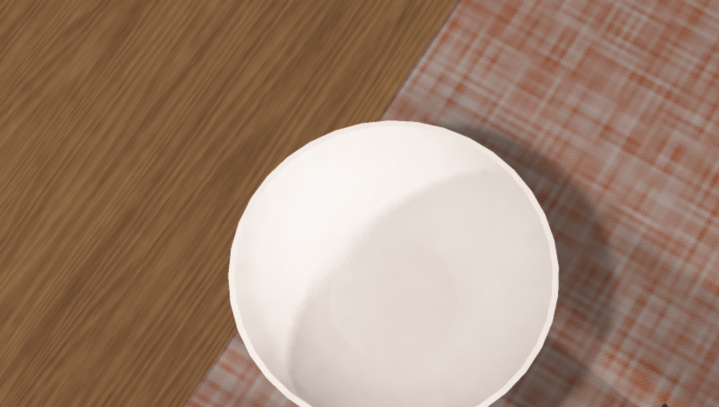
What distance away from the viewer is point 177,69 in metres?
1.62

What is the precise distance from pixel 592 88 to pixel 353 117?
777 millimetres

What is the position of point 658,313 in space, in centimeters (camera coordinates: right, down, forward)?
(15.5, 5.7, 78.2)

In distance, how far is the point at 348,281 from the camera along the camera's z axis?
31.01 inches

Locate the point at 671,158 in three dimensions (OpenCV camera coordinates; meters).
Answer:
(0.168, -0.024, 0.813)

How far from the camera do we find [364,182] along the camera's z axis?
0.79 meters

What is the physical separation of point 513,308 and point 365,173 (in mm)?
105

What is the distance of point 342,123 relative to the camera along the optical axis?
159.1 cm

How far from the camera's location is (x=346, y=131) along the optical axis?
76.8 cm

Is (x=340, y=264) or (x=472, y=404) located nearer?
(x=472, y=404)

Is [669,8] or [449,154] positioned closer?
[449,154]

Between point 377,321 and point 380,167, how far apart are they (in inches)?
3.16

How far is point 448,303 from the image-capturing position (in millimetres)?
782

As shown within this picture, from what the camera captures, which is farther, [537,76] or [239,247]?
[537,76]

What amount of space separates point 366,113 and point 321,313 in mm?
828

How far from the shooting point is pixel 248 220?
754mm

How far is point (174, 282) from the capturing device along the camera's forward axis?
5.026ft
